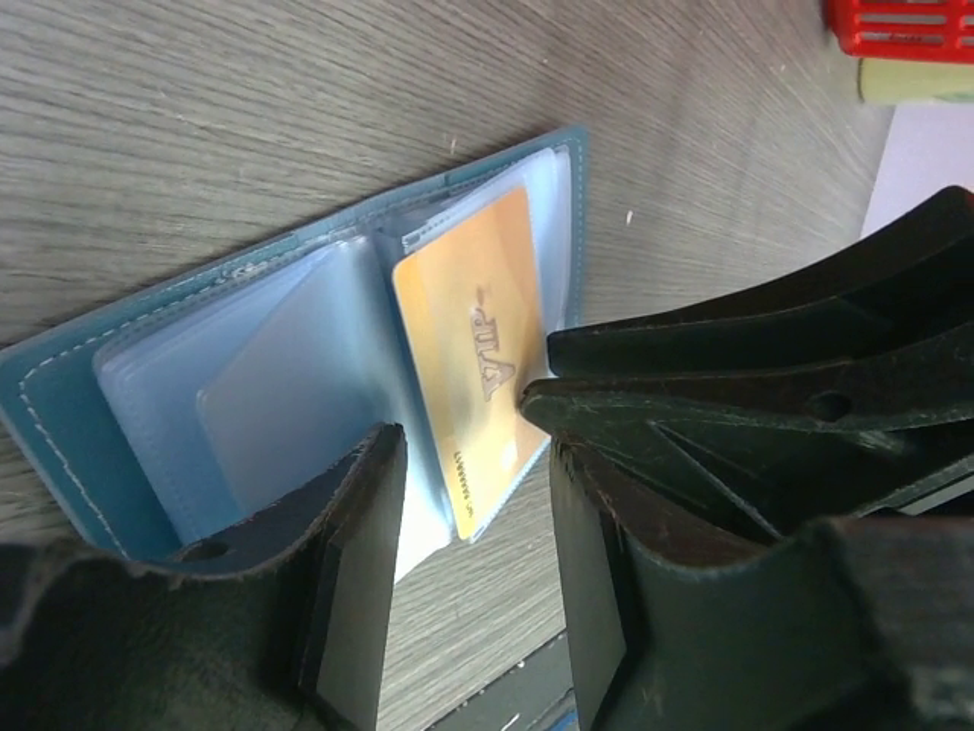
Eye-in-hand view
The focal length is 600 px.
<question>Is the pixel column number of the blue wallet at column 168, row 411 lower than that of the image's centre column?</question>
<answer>Yes</answer>
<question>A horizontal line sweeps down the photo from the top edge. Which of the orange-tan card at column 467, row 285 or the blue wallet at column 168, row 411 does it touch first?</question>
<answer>The orange-tan card</answer>
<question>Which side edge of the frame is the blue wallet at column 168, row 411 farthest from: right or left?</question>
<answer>Right</answer>
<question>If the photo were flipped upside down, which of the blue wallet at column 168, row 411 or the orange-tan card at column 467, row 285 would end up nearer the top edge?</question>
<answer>The blue wallet</answer>
